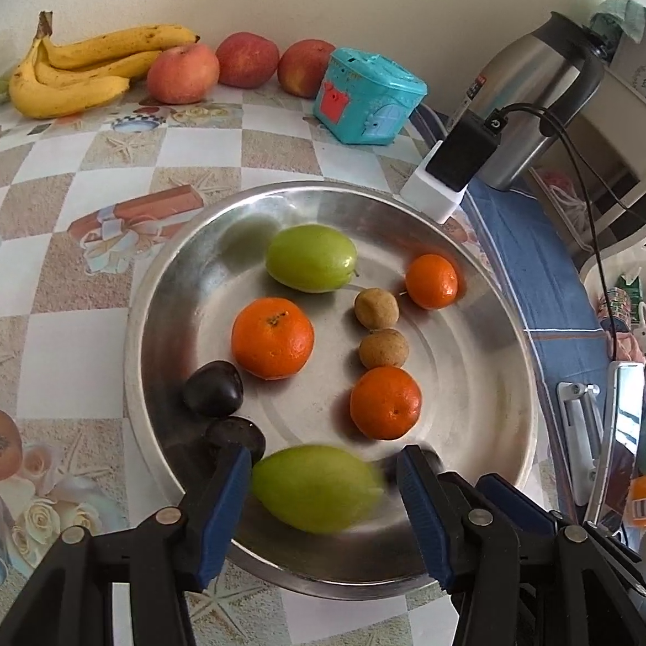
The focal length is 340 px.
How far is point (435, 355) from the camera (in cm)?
21.4
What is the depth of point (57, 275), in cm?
15.4
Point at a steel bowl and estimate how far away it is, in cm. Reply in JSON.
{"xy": [469, 359], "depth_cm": 21.9}
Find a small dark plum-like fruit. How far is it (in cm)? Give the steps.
Position in the image: (215, 390)
Edge pixels: (212, 361), (212, 417)
Size in the image = 417 - 361 = 56 px
True size ~ 2.5 cm
Depth = focal length * true size / size in the image = 340 * 2.5 / 56 = 15.2 cm
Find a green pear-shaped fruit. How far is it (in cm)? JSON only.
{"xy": [319, 489], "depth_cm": 12.8}
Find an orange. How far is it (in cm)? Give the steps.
Position in the image: (273, 337)
Edge pixels: (231, 338), (313, 338)
Size in the image = 313 - 231 = 82 px
True size ~ 3.9 cm
Depth = focal length * true size / size in the image = 340 * 3.9 / 82 = 16.2 cm
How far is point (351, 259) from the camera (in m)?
0.181
